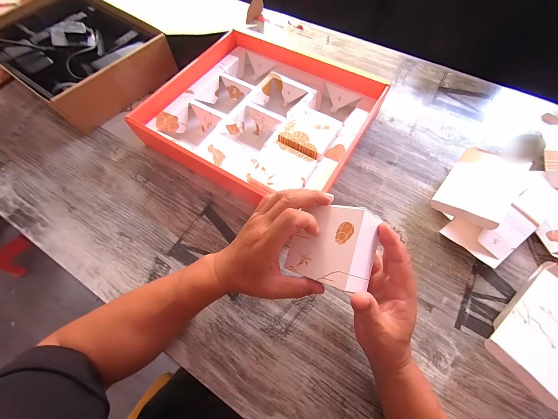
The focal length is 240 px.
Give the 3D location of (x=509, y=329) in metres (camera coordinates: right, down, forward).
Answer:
(0.280, 0.146, 0.289)

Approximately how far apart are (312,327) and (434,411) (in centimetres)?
15.2

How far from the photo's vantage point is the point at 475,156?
0.396 m

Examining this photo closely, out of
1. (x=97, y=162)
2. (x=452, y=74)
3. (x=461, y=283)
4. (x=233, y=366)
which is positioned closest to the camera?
(x=233, y=366)

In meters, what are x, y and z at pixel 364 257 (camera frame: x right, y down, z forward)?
(0.093, 0.052, 0.258)

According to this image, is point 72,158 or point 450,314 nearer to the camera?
point 450,314

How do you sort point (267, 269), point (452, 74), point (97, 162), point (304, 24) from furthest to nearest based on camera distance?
point (304, 24) > point (452, 74) > point (97, 162) > point (267, 269)

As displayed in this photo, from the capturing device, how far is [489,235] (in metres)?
0.366

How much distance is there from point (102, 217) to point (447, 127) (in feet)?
2.244

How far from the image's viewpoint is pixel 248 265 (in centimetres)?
26.3

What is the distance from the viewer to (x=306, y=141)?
412 millimetres

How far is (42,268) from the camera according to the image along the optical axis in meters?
1.126

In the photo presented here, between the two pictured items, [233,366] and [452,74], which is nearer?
[233,366]

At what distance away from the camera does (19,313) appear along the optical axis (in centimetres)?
112.6

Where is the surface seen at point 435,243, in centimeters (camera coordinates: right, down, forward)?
(25.4, 5.6, 38.7)

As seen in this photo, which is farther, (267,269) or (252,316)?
(252,316)

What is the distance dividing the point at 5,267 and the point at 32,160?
992 mm

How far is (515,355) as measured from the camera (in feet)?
0.910

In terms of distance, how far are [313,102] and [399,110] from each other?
7.42 inches

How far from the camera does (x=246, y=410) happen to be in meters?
0.302

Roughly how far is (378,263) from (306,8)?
2138 mm

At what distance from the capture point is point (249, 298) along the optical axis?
357 mm

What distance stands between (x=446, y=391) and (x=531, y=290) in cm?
17.3
